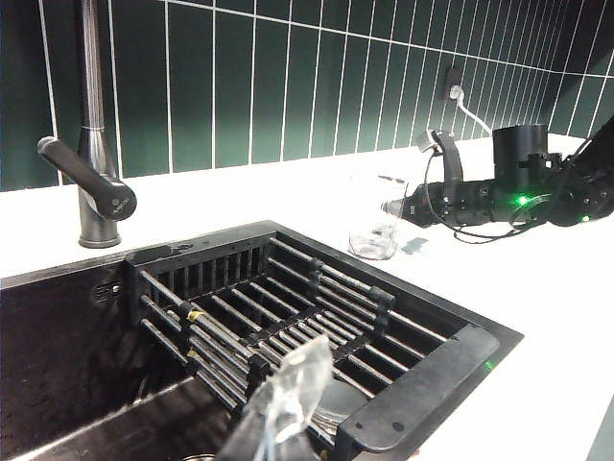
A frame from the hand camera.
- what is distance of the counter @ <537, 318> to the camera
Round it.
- 49 cm.
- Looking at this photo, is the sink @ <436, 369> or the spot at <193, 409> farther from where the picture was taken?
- The spot at <193, 409>.
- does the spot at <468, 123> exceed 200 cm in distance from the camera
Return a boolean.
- False
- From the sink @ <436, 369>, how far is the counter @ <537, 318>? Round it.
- 19 cm.
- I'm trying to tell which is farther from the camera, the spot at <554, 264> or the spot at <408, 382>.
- The spot at <554, 264>.
